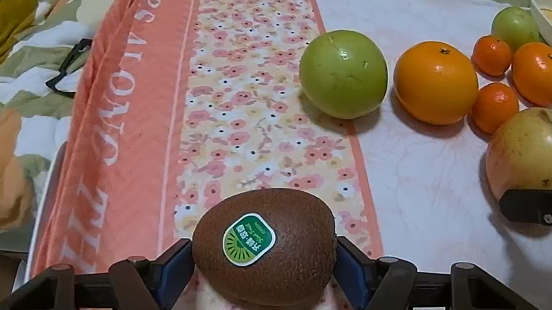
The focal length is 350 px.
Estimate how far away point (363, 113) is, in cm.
20.5
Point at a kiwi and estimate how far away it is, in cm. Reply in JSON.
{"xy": [264, 252], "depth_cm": 12.7}
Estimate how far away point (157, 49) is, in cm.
26.3
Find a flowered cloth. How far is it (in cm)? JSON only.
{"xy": [245, 103], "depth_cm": 23.0}
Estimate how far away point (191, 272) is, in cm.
13.9
